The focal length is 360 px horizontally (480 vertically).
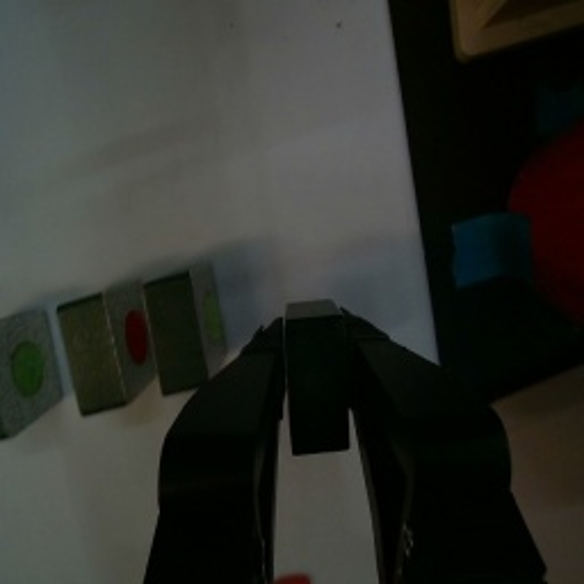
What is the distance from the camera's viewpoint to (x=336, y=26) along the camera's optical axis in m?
0.158

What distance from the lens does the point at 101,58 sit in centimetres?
16.1

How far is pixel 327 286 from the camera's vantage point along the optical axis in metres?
0.172

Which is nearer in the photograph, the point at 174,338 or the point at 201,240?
the point at 174,338

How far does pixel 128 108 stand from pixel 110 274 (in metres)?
0.060

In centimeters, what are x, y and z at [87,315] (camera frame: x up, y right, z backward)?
(-0.7, -8.3, -14.2)

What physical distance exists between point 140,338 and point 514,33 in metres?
0.194

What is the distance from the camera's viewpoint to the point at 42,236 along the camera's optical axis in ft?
0.562

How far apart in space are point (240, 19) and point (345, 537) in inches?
7.78

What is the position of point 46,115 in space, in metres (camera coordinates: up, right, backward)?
(0.062, -0.115, -0.164)

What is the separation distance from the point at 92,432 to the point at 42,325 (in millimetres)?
47

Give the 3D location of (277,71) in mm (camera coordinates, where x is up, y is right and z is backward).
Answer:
(75, -8, -161)

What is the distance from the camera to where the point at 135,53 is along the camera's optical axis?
0.161m

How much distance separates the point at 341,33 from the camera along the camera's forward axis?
0.519 feet

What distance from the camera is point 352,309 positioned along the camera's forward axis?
0.173 metres

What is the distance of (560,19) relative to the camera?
0.152 m

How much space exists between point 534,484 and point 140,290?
212 mm

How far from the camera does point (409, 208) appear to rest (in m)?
0.167

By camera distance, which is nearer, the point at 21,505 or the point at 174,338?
the point at 174,338

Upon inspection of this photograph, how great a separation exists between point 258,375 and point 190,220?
0.303ft
